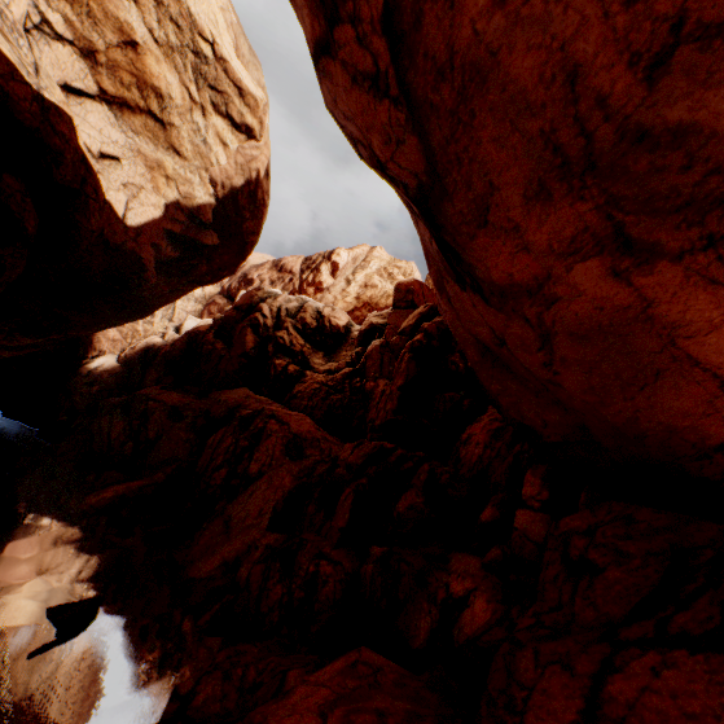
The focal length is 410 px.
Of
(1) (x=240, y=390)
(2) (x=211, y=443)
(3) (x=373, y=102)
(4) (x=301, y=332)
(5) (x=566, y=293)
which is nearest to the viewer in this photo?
(3) (x=373, y=102)

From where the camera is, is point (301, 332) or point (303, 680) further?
point (301, 332)

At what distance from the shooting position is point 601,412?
804 centimetres

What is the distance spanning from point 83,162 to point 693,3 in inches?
634

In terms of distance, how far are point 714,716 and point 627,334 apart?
186 inches

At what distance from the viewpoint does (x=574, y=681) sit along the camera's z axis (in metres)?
5.32

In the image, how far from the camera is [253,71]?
71.4ft

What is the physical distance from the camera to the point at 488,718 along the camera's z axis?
5.86m

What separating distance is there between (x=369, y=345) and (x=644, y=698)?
96.8ft

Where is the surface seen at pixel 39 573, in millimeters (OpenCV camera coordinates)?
(-11383, 7462, 15452)

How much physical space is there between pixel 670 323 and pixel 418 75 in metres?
4.93

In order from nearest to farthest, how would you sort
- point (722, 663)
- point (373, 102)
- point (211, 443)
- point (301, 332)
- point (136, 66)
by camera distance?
point (722, 663) < point (373, 102) < point (136, 66) < point (211, 443) < point (301, 332)

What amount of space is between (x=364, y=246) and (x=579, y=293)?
41.9 metres

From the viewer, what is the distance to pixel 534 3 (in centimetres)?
398

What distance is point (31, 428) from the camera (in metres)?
37.7

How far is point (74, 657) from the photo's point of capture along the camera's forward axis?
11781mm

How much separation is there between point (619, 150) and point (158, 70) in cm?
1883

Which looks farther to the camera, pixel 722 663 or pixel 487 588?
pixel 487 588

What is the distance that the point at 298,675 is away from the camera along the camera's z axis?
9671 millimetres

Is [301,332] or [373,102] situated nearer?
[373,102]

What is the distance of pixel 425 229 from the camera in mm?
9149

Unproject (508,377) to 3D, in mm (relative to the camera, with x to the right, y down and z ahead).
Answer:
(3887, 389, 10734)

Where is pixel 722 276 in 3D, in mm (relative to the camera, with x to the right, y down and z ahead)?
(4641, -1107, 5077)
